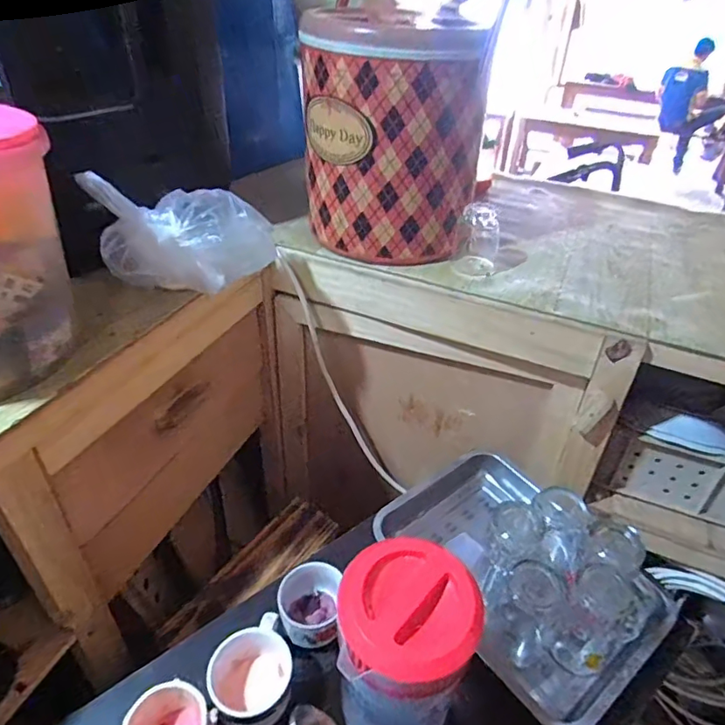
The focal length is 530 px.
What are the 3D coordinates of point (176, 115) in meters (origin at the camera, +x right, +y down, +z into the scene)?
(-0.252, -0.336, 0.724)

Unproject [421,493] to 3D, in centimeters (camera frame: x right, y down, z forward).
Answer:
(10.3, 22.6, 92.5)

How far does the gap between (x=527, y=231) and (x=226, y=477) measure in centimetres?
80.6

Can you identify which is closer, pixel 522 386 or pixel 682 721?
pixel 522 386

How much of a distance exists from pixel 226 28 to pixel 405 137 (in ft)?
1.989

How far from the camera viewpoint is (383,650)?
44.3 centimetres

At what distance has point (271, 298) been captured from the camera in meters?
0.928

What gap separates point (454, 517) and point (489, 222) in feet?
1.483

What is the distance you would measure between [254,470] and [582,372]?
738 millimetres

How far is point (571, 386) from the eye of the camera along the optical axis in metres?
0.791

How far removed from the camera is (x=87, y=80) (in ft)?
2.130

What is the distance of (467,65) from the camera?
65.9cm

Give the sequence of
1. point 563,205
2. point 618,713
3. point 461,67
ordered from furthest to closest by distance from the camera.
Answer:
point 618,713 → point 563,205 → point 461,67

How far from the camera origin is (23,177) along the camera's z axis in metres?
0.501

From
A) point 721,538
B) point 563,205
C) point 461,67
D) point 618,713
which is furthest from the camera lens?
point 618,713

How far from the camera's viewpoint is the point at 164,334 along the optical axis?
27.64 inches

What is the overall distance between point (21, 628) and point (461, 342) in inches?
27.68

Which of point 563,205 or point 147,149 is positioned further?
point 563,205

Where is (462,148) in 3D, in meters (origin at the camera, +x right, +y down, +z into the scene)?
(0.143, -0.306, 0.749)

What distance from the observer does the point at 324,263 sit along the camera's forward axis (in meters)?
0.848

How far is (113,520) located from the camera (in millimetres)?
747

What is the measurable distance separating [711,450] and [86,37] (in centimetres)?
102.4

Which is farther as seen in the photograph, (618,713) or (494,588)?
(618,713)
